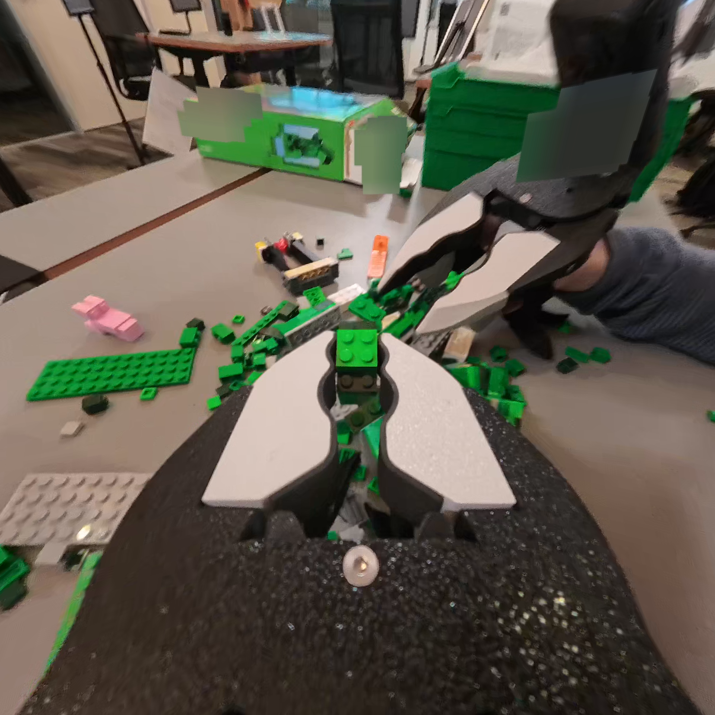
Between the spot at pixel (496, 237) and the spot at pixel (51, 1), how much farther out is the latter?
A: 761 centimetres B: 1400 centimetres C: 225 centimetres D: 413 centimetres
C
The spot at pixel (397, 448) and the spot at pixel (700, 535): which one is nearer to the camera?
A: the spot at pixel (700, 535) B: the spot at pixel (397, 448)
B
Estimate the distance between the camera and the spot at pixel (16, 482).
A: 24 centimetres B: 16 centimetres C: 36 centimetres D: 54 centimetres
B
